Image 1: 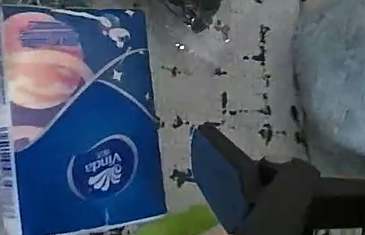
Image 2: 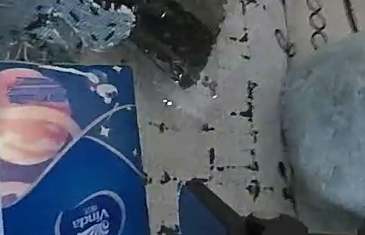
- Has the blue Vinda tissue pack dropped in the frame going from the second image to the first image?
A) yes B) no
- B) no
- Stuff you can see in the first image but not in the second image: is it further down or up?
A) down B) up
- A) down
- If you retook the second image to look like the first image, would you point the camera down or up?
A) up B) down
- B) down
